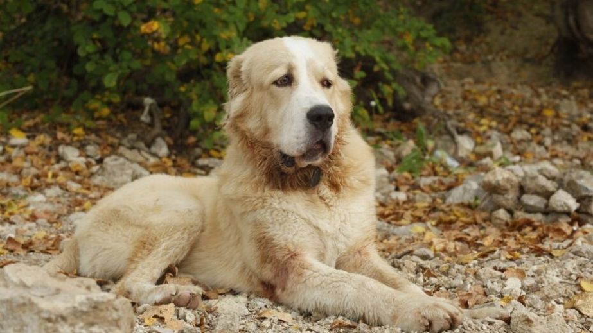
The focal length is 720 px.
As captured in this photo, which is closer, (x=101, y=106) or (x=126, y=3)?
(x=126, y=3)

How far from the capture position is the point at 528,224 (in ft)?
18.4

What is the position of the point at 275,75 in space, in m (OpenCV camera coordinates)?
(-0.12, -0.51, 4.06)

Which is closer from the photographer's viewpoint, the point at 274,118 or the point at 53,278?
the point at 53,278

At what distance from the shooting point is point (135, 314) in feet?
11.9

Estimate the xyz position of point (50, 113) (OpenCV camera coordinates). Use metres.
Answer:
(-2.86, -0.62, 8.38)

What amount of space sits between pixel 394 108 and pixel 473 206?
3.47 metres

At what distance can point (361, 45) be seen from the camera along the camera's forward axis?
7285 mm

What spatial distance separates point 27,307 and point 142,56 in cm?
571

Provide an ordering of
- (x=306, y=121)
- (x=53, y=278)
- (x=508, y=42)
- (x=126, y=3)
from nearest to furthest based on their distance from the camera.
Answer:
1. (x=53, y=278)
2. (x=306, y=121)
3. (x=126, y=3)
4. (x=508, y=42)

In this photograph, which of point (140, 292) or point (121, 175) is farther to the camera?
point (121, 175)

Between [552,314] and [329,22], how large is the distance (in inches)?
186

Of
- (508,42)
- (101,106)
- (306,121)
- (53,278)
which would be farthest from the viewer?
(508,42)

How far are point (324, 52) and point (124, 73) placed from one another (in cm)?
360

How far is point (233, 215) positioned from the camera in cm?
423

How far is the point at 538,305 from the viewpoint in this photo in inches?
146

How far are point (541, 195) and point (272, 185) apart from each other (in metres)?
2.87

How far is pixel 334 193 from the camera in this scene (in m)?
4.12

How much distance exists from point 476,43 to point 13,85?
8554 millimetres

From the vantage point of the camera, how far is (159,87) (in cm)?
875

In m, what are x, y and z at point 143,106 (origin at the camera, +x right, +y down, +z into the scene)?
(-1.84, -0.72, 8.64)

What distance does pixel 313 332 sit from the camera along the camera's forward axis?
3.40 meters

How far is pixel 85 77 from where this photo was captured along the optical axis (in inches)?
326
